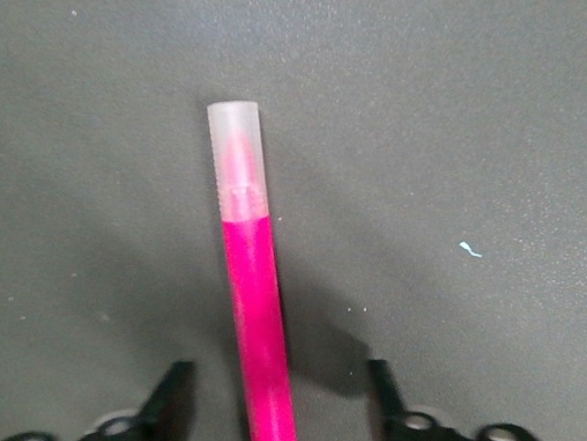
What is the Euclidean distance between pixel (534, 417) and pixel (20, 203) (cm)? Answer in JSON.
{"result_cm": 19.6}
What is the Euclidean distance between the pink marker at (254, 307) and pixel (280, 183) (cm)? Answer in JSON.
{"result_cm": 4.1}
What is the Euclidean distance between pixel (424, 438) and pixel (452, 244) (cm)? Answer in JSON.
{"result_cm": 6.6}
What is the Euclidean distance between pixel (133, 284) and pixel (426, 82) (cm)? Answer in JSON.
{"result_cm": 11.8}
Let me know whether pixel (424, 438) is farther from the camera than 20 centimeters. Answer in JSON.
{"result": false}
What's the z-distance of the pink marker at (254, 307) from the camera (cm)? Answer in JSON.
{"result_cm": 14.3}
